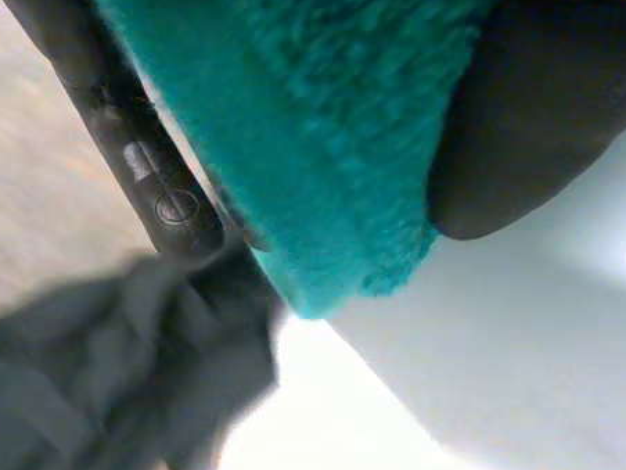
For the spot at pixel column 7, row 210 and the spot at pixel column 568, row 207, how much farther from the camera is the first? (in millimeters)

414

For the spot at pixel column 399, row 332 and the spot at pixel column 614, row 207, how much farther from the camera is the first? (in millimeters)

61

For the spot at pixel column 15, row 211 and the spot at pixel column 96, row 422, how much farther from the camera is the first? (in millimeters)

288

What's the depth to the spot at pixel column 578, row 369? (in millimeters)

174

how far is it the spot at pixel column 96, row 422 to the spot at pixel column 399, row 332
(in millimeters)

210

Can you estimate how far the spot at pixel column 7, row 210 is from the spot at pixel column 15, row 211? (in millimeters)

8

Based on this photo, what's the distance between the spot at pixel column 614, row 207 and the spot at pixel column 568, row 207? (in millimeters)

20

